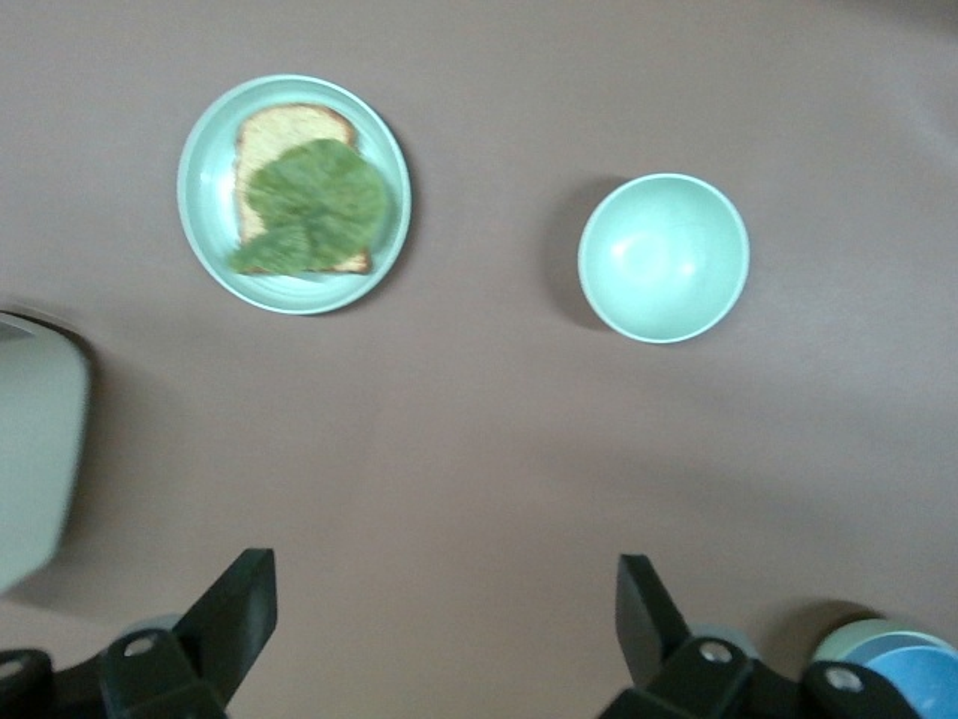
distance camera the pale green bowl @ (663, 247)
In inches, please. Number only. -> 19.9
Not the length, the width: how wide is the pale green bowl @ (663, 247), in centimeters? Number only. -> 13.6
